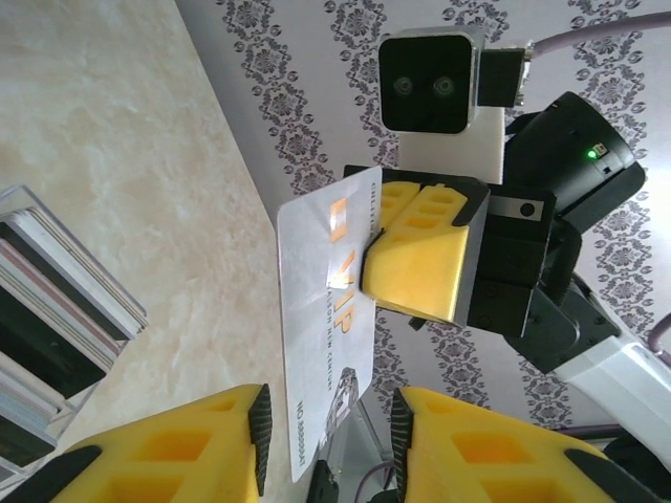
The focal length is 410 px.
Give me the direct distance from the spot at pixel [237, 254] to the spot at pixel [265, 343]. [mm] Leave out the unit. 118
The pale credit card @ [320, 314] and the spot at pixel [269, 473]: how much farther off is the second one? [mm] Leave out the unit. 350
Work out how far the spot at pixel [218, 238] is from the camera's viewpoint. [mm] Leave out the unit. 480
What depth would a depth sensor at the camera report for the spot at pixel [63, 151]? [mm] Leave out the unit. 306
The spot at pixel [405, 89] closer than 420 mm to the lens? (yes/no) Yes.
